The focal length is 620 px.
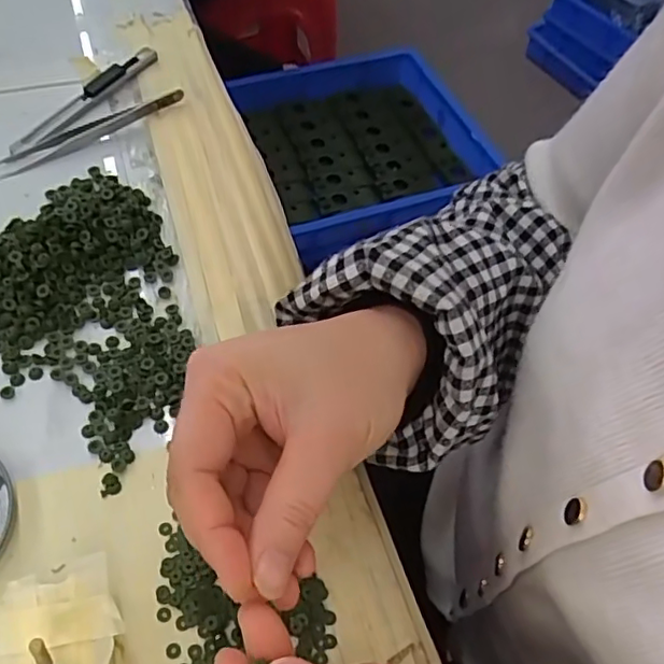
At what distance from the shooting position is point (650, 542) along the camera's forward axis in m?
0.209

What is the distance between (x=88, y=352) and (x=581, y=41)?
188.2 centimetres

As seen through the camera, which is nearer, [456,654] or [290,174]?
[456,654]

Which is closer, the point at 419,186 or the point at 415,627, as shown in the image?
the point at 415,627

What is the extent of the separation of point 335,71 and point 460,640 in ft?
3.471

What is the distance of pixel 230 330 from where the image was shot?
0.328 m

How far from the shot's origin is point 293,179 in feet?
3.565

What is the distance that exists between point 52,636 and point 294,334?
141 millimetres

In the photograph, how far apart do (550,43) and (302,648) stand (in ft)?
6.403

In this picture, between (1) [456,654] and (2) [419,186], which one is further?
(2) [419,186]

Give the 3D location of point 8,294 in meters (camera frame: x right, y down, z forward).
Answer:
(-0.168, -0.019, 0.312)

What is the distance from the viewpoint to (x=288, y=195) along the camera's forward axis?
1.062 meters

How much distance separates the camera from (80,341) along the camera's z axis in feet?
1.026

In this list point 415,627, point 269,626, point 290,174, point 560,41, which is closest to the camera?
point 269,626

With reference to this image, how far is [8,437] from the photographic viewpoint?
0.905 feet

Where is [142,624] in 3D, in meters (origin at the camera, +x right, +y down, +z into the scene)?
(-0.078, 0.120, 0.236)

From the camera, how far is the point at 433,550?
41.4 centimetres

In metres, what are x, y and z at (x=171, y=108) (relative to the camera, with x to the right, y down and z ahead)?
(-0.106, -0.143, 0.423)

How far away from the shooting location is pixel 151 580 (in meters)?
0.246

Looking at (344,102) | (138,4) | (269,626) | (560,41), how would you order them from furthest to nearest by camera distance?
(560,41) → (344,102) → (138,4) → (269,626)

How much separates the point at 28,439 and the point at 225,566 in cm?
14.6

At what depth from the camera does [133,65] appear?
0.446 meters

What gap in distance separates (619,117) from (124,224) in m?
0.249
